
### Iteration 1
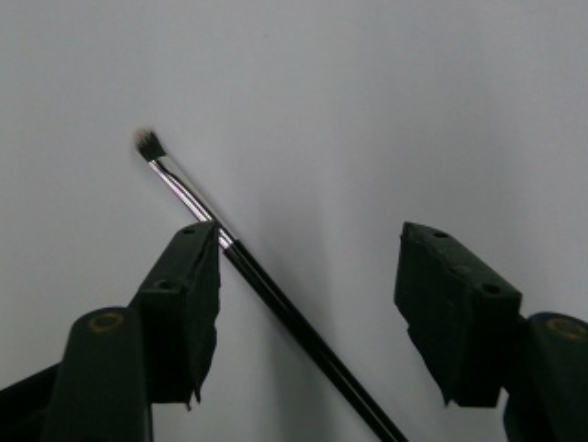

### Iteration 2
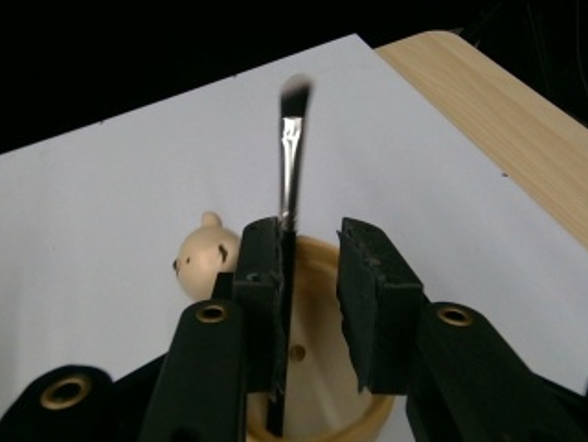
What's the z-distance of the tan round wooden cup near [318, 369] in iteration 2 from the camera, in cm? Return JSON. {"value_cm": 19.1}
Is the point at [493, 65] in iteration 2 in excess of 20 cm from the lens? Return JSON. {"value": true}
